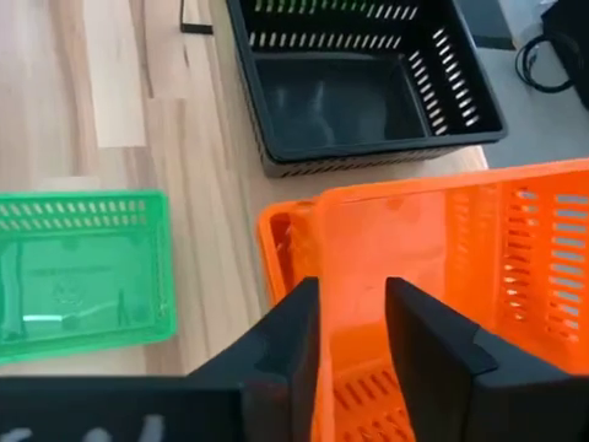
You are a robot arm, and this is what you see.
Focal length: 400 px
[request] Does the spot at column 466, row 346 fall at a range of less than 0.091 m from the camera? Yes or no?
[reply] Yes.
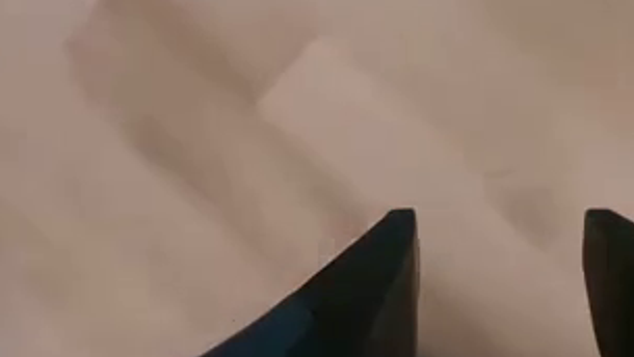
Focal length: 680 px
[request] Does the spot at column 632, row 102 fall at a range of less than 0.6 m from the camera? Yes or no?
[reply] Yes.
